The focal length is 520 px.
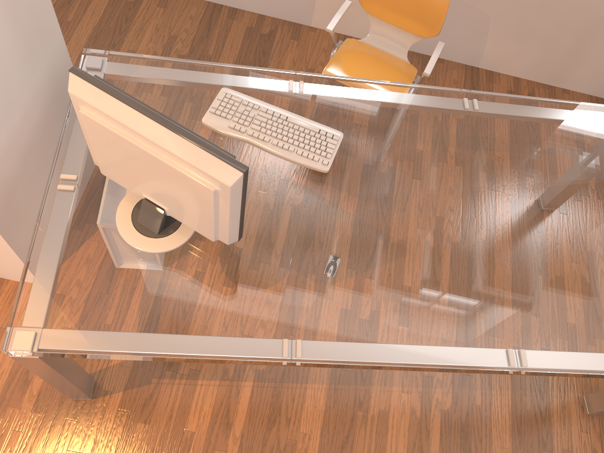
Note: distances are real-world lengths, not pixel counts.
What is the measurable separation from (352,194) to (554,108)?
0.96 m

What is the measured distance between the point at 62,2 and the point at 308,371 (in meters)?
2.46

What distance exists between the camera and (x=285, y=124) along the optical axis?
181 cm

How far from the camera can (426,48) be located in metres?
3.15

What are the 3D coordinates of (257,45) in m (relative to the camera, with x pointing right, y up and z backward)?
(-0.26, 1.05, -3.03)

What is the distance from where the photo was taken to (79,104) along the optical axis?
4.37 feet

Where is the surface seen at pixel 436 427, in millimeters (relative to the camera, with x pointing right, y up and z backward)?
(559, -836, -2171)

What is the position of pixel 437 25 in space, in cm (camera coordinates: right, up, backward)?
(62, 91, -237)

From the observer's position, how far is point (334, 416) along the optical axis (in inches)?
84.0

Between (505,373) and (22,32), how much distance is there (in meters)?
1.82

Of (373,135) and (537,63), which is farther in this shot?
(537,63)

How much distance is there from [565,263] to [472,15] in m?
1.74

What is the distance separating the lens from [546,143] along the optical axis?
1.98 m

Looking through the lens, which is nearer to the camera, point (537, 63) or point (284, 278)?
point (284, 278)

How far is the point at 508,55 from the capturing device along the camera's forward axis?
309 cm

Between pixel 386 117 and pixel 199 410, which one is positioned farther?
pixel 199 410

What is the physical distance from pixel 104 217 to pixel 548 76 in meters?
2.77

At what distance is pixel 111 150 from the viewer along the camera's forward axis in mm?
1410

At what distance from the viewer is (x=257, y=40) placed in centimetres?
304

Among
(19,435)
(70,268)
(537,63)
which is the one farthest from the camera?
(537,63)

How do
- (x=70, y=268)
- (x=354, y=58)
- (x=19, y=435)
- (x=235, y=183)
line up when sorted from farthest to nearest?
(x=354, y=58)
(x=19, y=435)
(x=70, y=268)
(x=235, y=183)

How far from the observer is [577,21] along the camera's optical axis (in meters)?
2.82

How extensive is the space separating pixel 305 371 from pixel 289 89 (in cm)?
115
